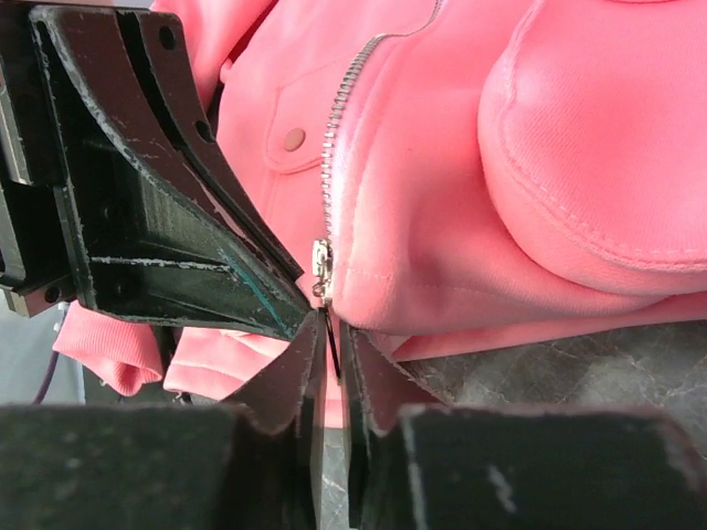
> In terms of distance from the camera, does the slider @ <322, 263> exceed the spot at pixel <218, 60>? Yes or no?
No.
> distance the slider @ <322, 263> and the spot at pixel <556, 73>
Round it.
Going straight from the slider @ <322, 263> to the spot at pixel <556, 73> covers 0.08 meters.
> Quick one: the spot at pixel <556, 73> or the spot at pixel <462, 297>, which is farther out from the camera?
Between the spot at pixel <556, 73> and the spot at pixel <462, 297>, the one that lies farther from the camera is the spot at pixel <462, 297>.
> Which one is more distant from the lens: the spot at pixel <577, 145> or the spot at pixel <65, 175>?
For the spot at pixel <577, 145> versus the spot at pixel <65, 175>, the deeper object is the spot at pixel <65, 175>.
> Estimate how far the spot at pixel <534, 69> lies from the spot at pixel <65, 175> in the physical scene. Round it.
distance from the spot at pixel <65, 175> to the spot at pixel <534, 69> is roughly 0.14 meters
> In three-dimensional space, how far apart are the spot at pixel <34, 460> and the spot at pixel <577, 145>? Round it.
A string stretched from the spot at pixel <34, 460> to the spot at pixel <577, 145> would measure 0.12 meters.
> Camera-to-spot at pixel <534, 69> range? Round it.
Measured from the camera, the spot at pixel <534, 69> is 0.11 meters away.
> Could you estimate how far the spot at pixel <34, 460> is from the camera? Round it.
From the viewpoint of this photo, the spot at pixel <34, 460> is 0.03 meters away.
